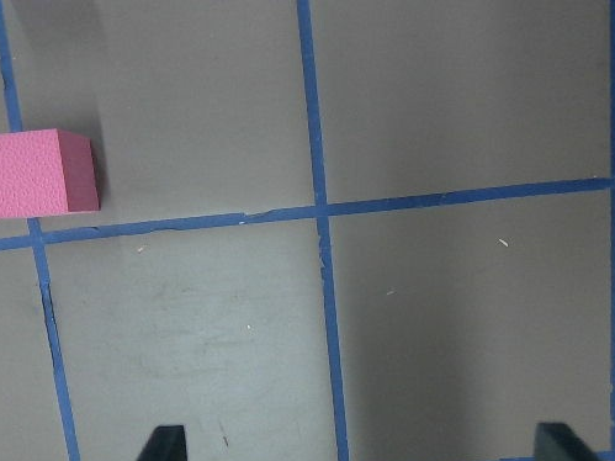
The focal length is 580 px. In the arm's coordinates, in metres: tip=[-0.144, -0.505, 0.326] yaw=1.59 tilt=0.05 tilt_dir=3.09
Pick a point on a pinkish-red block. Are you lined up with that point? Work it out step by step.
Pinkish-red block: pixel (38, 173)
Spot straight below the gripper: (339, 279)
Gap right in the picture ≈ -0.215 m
Gap up in the picture ≈ 0.088 m
Picture right, in the arm's axes = (cos(yaw), sin(yaw)) = (cos(1.59), sin(1.59)) = (-0.019, 1.000)
Picture up, in the arm's axes = (-sin(yaw), cos(yaw)) = (-1.000, -0.019)
Move = gap right × picture right + gap up × picture up = -0.215 × (-0.019, 1.000) + 0.088 × (-1.000, -0.019) = (-0.084, -0.217) m
Target = tip + move = (-0.144, -0.505) + (-0.084, -0.217) = (-0.228, -0.722) m
Distance to move = √((-0.084)² + (-0.217)²) = 0.233 m
Lined up (within 0.02 m)? 0.233 ≥ 0.02, so no
